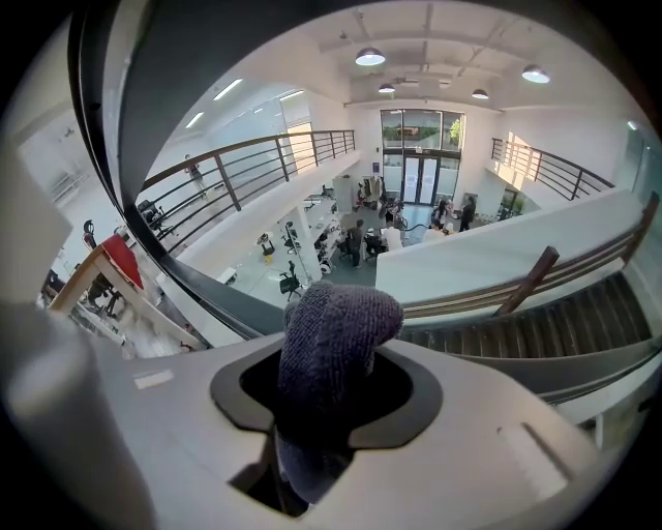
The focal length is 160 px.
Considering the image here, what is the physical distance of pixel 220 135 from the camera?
168.93 inches

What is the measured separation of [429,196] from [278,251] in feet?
23.799

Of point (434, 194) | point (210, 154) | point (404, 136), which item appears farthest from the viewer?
point (434, 194)

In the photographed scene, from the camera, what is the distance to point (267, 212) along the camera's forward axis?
2.175 m

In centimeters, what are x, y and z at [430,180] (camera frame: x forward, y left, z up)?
(579.2, -441.1, 355.9)

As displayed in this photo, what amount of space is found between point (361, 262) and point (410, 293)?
9.029 ft

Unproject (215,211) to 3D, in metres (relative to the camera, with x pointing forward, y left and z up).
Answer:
(1.701, 1.491, 0.636)

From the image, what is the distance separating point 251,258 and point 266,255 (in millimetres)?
724

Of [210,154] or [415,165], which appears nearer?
[210,154]

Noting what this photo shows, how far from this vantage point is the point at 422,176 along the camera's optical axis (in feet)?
19.086

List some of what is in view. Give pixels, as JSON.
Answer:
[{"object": "grey cloth", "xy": [332, 352]}]

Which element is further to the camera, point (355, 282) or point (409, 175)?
point (409, 175)

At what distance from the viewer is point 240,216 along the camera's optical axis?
1.894m

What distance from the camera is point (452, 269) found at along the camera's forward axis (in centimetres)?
158.2

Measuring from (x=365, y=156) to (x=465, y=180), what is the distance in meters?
4.477

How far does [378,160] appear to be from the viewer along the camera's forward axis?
19.449ft

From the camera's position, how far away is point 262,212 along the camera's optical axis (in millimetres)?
2100

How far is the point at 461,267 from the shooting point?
1511mm
